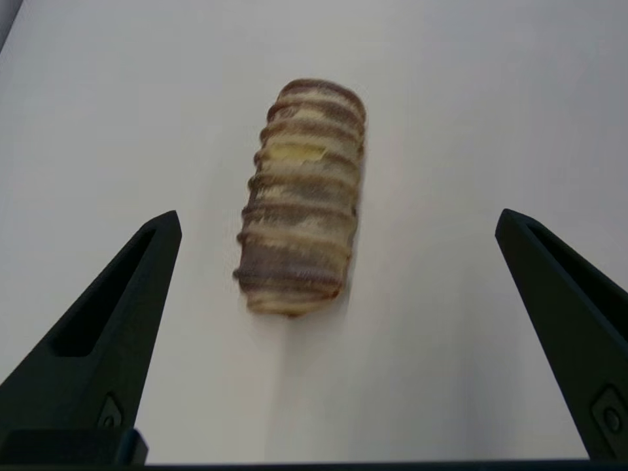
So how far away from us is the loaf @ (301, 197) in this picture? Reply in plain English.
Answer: I'd say 23.6cm.
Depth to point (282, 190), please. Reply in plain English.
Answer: Depth: 23.9cm.
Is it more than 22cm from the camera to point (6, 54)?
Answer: yes
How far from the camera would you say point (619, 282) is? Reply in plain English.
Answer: Point (619, 282) sits about 25.0cm away.
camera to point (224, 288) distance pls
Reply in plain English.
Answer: It's 27.8cm away.
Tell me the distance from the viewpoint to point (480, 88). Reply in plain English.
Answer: It's roughly 30.0cm from the lens.
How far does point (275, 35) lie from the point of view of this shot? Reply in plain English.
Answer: Point (275, 35) sits about 33.4cm away.
